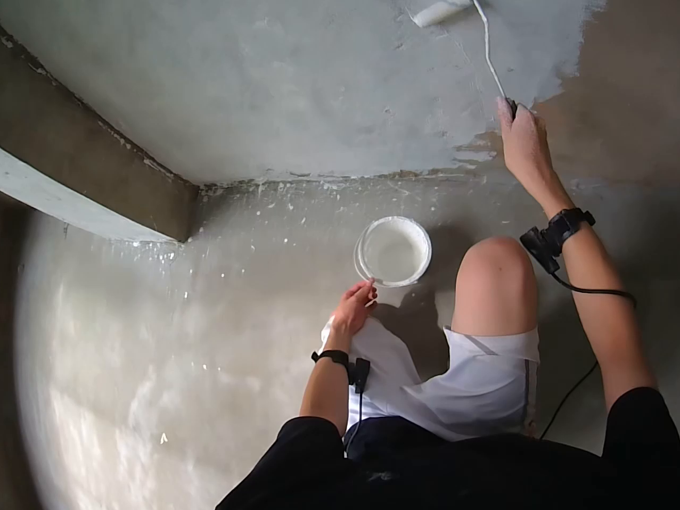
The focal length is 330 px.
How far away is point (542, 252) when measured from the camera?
38.9 centimetres

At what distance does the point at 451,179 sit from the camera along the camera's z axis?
3.259 ft

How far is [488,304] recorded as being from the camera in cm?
36.7

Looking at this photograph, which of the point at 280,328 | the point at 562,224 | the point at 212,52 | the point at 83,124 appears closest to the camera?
the point at 562,224

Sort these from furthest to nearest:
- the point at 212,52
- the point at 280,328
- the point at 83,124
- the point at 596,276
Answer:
1. the point at 280,328
2. the point at 83,124
3. the point at 212,52
4. the point at 596,276

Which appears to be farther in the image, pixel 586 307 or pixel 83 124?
pixel 83 124

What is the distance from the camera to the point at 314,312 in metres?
0.956

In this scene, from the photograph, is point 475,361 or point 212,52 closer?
point 475,361

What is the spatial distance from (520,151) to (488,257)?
0.535 ft

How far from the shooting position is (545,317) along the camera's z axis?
2.748ft

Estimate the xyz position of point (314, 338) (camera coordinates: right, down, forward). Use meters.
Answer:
(-0.075, 0.244, 0.934)

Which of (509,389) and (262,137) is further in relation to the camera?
(262,137)

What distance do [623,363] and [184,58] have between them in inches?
33.84

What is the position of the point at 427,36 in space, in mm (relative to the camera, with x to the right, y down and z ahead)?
(139, -367, 445)

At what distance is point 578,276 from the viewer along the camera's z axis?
0.349m

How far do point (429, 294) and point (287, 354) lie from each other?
46.0cm

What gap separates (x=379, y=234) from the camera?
2.773 ft

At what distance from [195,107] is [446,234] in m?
0.796

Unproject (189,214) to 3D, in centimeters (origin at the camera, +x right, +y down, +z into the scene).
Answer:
(-57.3, -14.3, 113.8)

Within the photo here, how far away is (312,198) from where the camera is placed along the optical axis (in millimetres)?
1064

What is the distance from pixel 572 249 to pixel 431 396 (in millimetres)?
328

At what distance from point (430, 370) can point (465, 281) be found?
43.5cm

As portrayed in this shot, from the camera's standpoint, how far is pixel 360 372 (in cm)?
63.3
